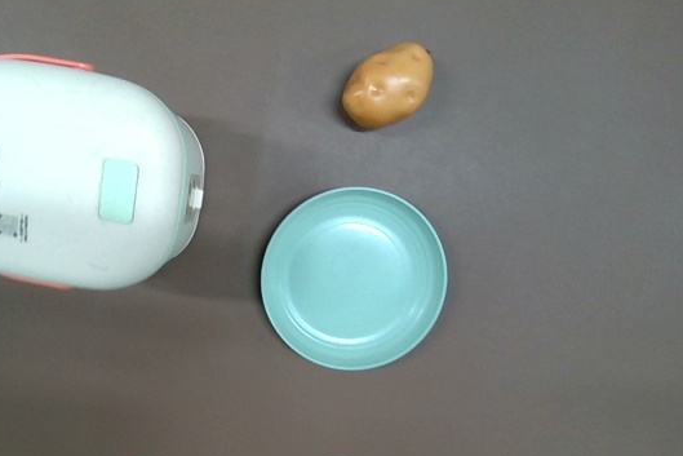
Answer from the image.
(1) Poking the orange-brown potato so it drifts away from the pale green button near [120, 175]: right or left side, as the camera sees it?
Solution: Left
(2) If the photo is trimmed a little at a time from the top, which of the pale green button near [120, 175] or the orange-brown potato gets cut off first?
Solution: The orange-brown potato
(3) If the aim is to nudge the orange-brown potato so it ends up nearer the pale green button near [120, 175], should the gripper contact the orange-brown potato on its right or left side from the camera's perspective?
Solution: Right
(4) In a largest-first ranking, would it be wrong to place the orange-brown potato behind the pale green button near [120, 175]?
Solution: Yes
